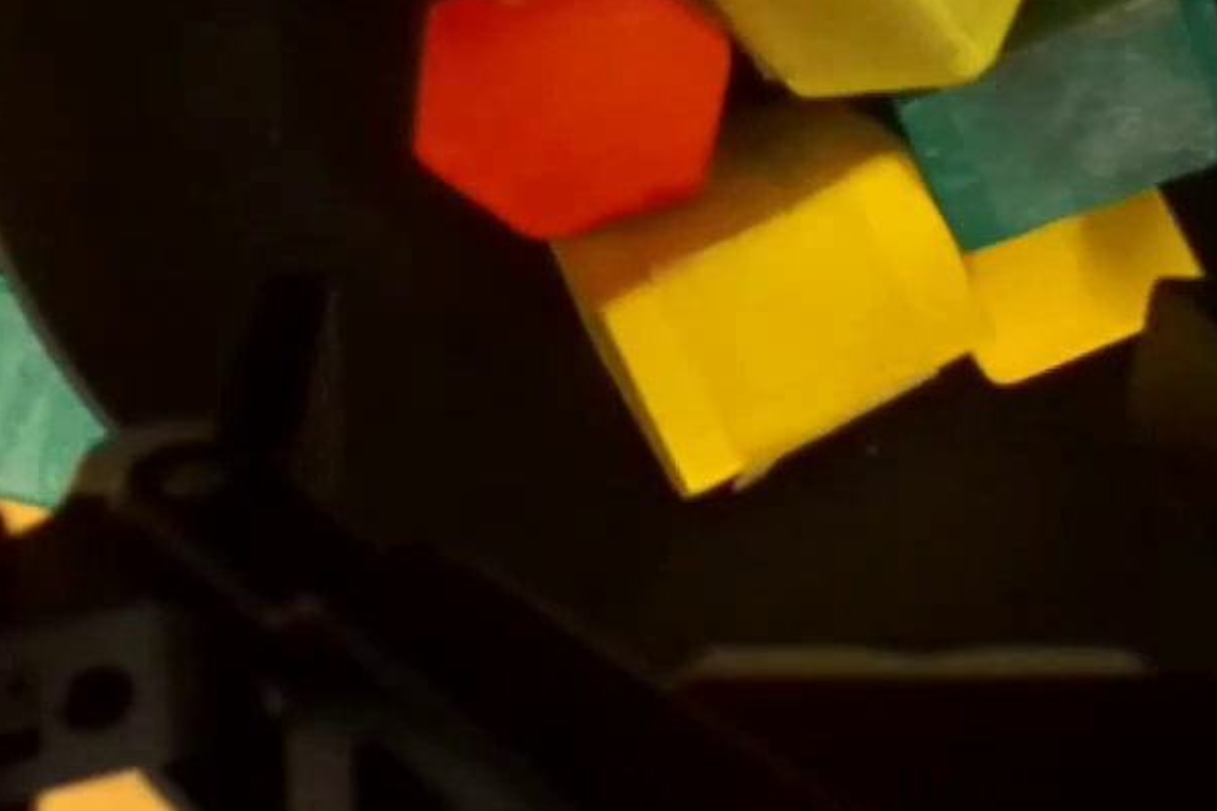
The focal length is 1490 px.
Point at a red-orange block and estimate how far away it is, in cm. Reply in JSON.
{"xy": [570, 94], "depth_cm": 16.9}
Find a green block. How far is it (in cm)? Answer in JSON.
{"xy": [1112, 104], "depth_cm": 16.3}
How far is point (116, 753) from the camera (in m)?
0.115
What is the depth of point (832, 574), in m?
0.189
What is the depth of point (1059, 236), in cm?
17.8
